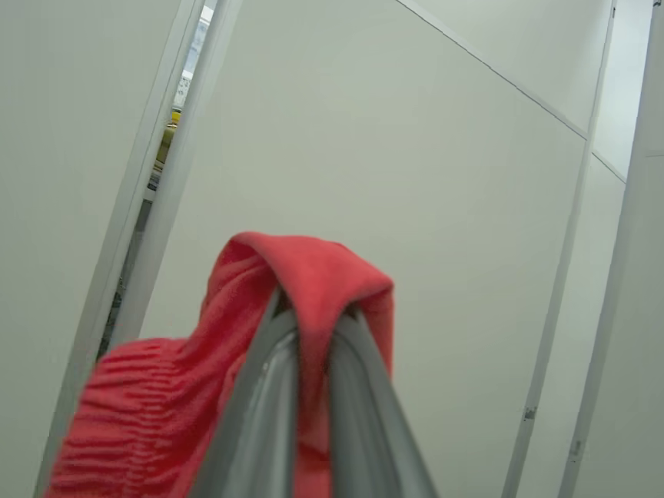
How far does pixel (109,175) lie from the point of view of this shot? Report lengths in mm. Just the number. 482
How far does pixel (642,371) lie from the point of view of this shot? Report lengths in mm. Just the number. 821
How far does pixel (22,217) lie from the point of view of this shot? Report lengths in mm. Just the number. 436
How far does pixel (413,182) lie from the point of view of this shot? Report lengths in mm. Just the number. 734
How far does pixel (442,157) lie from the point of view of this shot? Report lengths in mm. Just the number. 761
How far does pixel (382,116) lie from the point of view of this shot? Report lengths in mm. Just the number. 671
